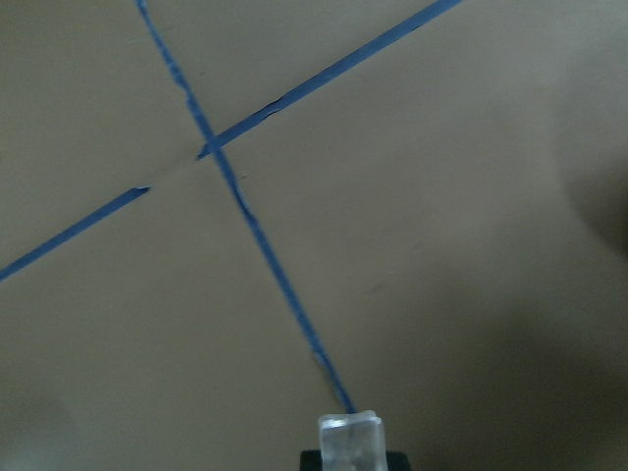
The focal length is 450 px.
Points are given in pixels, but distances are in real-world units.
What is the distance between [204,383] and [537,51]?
384 mm

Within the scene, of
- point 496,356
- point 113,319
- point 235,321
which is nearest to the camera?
point 496,356

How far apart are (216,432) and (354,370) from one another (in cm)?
14.4

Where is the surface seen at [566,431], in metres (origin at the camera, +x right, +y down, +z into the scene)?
(0.192, 0.151, 0.345)

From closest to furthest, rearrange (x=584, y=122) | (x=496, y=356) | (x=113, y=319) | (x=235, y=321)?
(x=584, y=122)
(x=496, y=356)
(x=235, y=321)
(x=113, y=319)

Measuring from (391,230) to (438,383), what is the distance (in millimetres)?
129

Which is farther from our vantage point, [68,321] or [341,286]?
[68,321]

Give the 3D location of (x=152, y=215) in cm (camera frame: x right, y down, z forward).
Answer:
(-14.7, -1.7, 40.9)

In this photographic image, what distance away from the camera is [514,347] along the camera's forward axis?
1.147 feet

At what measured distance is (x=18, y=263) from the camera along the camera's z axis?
1.470 ft

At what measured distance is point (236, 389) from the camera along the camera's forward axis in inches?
15.95

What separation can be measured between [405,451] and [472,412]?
2.55 inches

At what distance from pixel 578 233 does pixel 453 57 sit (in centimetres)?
15.9

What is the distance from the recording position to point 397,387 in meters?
0.373

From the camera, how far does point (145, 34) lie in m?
0.395

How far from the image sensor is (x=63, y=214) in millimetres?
430

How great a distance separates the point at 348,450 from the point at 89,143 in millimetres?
384

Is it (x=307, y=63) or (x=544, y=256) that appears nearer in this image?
(x=544, y=256)

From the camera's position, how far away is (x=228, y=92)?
383 millimetres

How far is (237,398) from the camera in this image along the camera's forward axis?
0.406m

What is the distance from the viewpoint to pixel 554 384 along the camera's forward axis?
0.345 meters

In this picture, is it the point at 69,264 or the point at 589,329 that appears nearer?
the point at 589,329

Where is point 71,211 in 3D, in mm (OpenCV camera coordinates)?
(-230, -21, 428)
